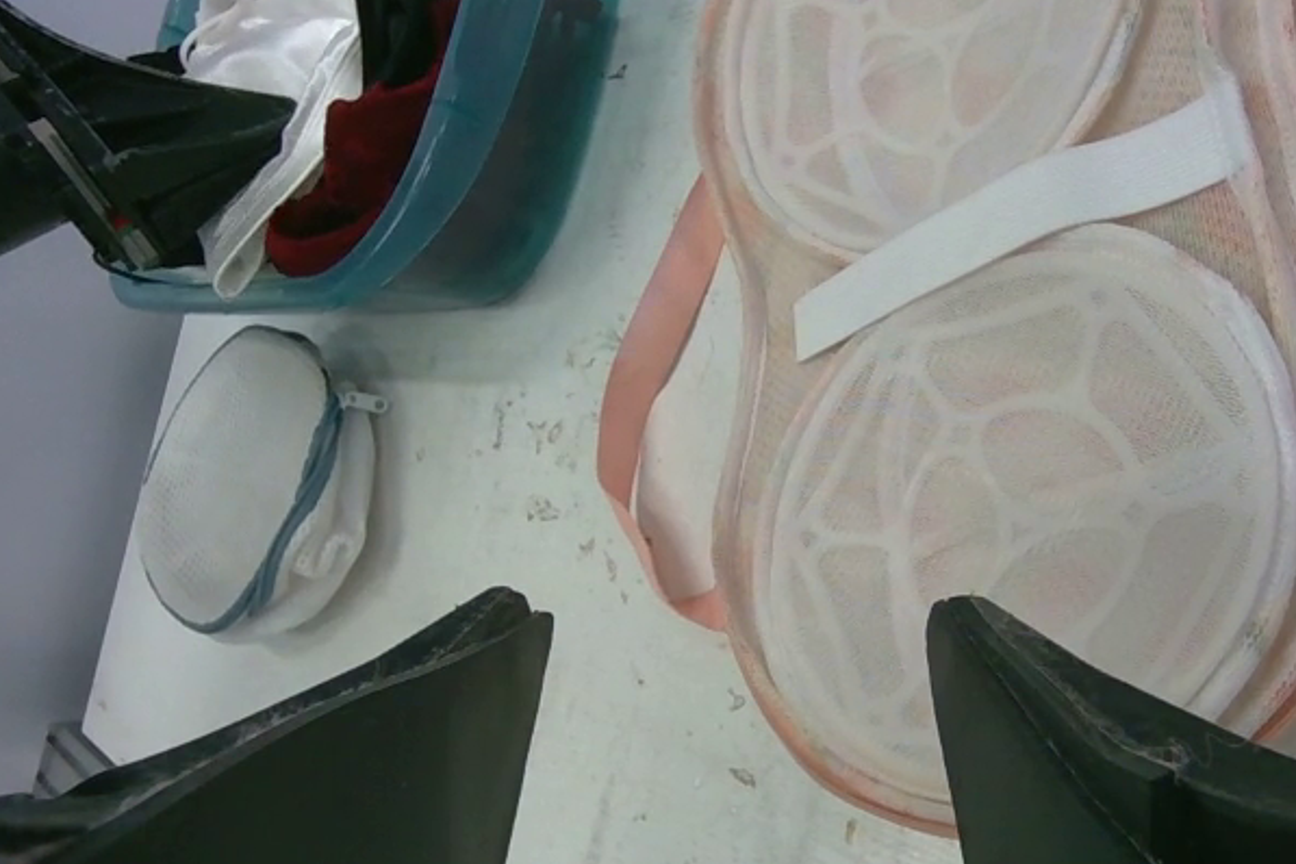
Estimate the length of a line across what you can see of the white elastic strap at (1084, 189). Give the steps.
True span ~ 13.8 cm
Opposite edges: (795, 320), (1244, 118)
Span in the image = sqrt((1244 - 795)**2 + (320 - 118)**2) = 492 px
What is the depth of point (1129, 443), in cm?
23.5
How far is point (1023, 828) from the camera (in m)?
0.102
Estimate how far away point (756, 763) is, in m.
0.297
